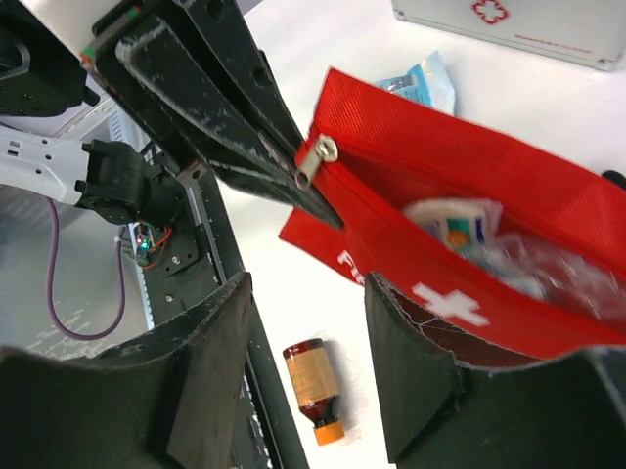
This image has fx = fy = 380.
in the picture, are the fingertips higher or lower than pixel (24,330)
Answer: Higher
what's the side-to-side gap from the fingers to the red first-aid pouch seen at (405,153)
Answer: Right: 0.038 m
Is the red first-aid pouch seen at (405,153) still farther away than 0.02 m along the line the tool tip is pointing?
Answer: Yes
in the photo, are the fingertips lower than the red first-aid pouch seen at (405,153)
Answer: Yes
